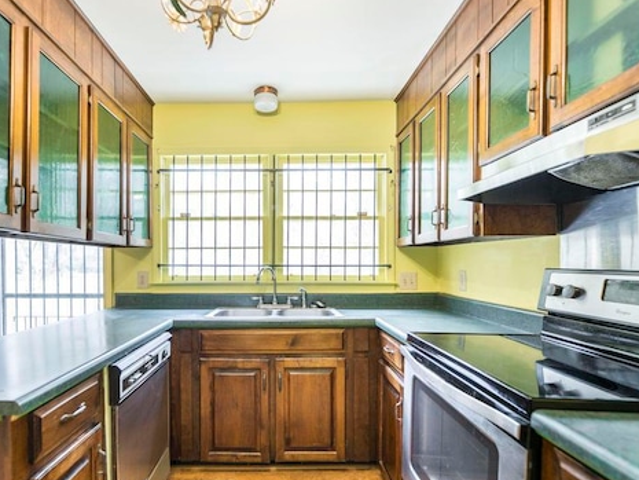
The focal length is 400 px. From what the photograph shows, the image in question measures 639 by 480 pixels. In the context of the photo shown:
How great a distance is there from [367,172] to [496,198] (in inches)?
53.9

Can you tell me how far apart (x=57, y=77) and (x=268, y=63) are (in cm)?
108

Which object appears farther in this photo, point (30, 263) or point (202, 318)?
point (30, 263)

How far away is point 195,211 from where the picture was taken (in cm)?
273

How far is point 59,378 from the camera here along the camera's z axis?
103 centimetres

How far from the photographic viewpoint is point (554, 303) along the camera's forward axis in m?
1.55

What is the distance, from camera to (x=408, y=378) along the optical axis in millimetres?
1574

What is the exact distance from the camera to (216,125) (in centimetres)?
273

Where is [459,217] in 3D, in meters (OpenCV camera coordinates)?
(0.61, -0.09, 1.82)

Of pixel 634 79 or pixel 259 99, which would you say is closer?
pixel 634 79

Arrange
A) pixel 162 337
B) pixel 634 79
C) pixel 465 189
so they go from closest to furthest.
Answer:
pixel 634 79
pixel 465 189
pixel 162 337

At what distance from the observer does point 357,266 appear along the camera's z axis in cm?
283

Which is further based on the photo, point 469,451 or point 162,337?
point 162,337

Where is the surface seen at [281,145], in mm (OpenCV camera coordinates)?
(-279, -657, 2774)

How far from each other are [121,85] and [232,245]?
1192 millimetres

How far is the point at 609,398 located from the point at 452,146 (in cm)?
131

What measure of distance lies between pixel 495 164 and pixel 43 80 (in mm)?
1681

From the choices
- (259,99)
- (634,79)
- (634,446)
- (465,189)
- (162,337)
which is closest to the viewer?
(634,446)

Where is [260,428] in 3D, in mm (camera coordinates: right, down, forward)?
(-329, 1034, 2112)

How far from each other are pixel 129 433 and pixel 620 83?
1918 millimetres

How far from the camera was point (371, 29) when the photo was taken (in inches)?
77.6

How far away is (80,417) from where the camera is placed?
3.79 feet

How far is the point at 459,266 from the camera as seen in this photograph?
2.55 metres
